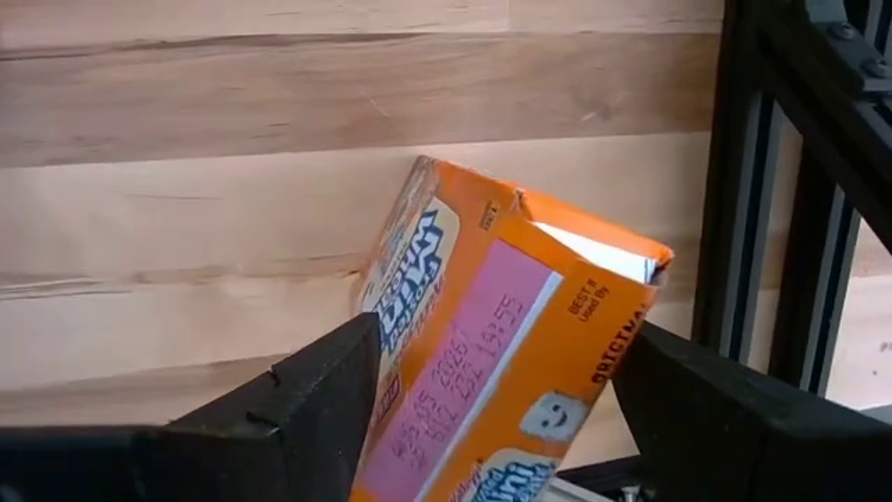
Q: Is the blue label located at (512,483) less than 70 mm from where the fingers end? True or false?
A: True
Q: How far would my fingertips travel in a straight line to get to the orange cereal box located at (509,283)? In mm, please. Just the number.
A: 26
